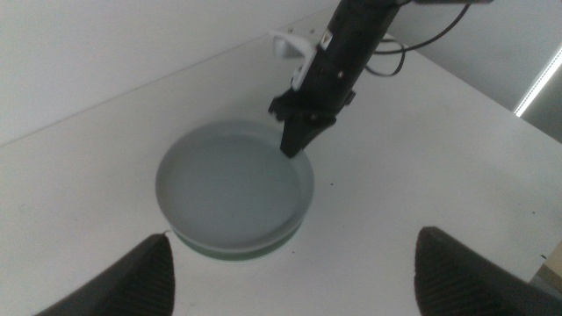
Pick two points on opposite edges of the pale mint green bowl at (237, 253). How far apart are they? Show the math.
Actual size ≈ 19.7 cm
Edge pixels: (183, 137), (286, 240)
Size in pixels = √((286 - 183)² + (240 - 137)²) = 146 px
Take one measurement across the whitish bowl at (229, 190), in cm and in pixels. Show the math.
Actual size ≈ 19.7 cm
Edge pixels: (183, 136), (286, 239)
Size in pixels = √((286 - 183)² + (239 - 136)²) = 146 px
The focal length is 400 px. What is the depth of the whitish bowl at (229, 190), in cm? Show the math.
Distance = focal length · actual size / size in pixels = 400 · 19.7 / 146 = 54.0 cm
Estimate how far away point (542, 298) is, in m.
0.078
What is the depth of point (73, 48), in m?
0.566
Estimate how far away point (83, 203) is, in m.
0.539
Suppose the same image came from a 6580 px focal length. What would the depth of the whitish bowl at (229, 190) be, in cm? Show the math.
Distance = focal length · actual size / size in pixels = 6580 · 19.7 / 146 = 887.8 cm
